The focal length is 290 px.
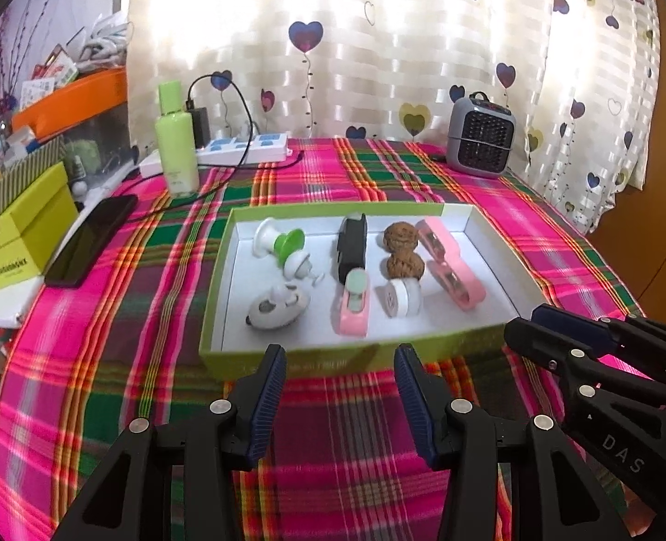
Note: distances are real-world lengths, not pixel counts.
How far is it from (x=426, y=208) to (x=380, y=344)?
167 millimetres

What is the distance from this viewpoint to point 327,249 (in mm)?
254

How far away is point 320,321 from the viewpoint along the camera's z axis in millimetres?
197

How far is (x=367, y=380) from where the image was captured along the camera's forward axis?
166 millimetres

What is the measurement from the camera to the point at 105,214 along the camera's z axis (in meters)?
0.277

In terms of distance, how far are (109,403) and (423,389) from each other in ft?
0.642

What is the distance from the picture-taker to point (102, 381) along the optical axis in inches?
5.68

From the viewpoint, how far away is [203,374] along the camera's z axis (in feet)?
0.527

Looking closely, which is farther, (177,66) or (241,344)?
(177,66)

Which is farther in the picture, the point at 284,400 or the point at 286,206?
the point at 286,206

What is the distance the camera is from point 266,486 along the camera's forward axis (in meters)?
0.115

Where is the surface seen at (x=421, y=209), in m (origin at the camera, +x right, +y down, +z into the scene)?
(0.085, -0.060, 0.262)

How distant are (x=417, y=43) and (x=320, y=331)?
57.3cm

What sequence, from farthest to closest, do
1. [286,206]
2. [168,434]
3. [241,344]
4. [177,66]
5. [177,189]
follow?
[177,66] > [177,189] > [286,206] > [241,344] > [168,434]

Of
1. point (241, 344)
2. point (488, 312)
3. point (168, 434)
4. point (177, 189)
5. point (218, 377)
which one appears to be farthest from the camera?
point (177, 189)

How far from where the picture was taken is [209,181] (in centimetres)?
36.5

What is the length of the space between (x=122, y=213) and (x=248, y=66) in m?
0.368

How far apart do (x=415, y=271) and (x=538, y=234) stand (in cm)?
23.7

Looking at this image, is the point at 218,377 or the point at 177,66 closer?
the point at 218,377

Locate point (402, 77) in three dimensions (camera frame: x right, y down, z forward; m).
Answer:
(0.138, -0.393, 0.473)

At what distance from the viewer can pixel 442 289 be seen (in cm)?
22.5

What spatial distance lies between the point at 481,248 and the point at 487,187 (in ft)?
0.680

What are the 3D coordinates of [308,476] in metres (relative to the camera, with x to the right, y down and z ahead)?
(-0.013, 0.108, 0.121)
